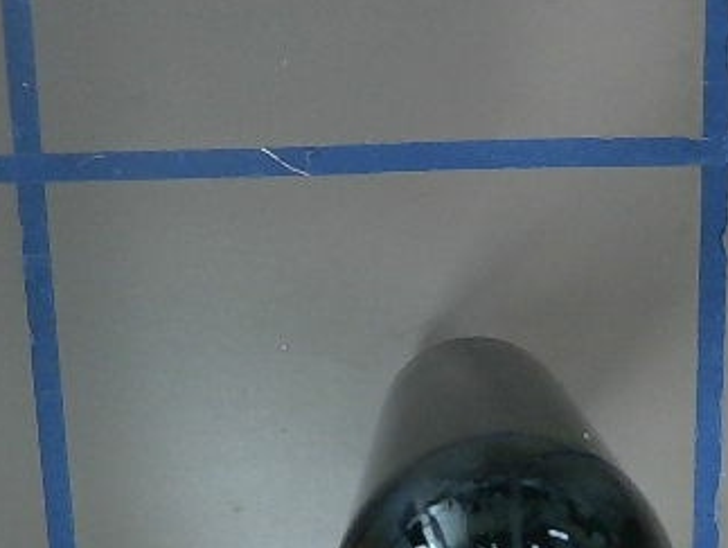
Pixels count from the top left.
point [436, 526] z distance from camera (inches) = 7.8
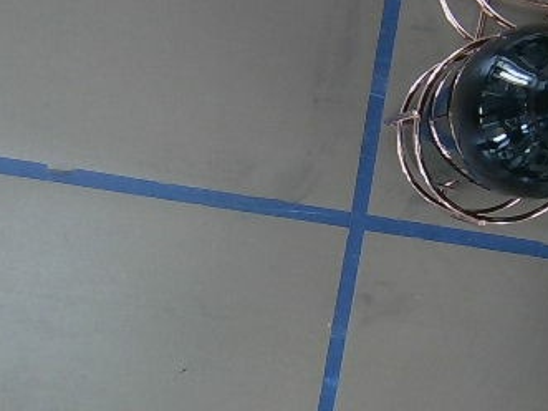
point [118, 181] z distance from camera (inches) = 18.7
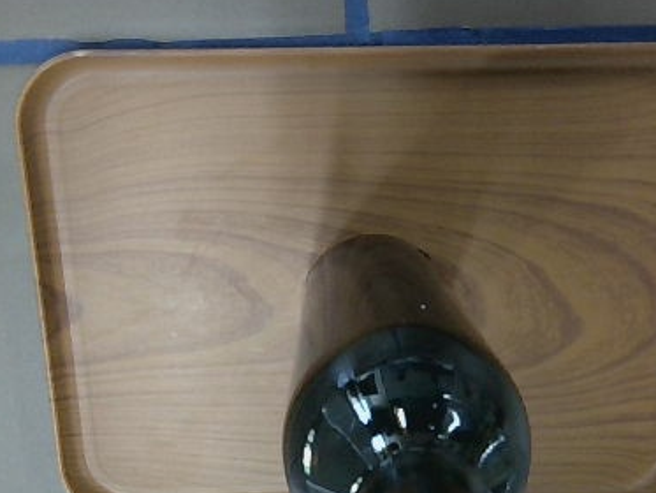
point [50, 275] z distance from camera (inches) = 14.8
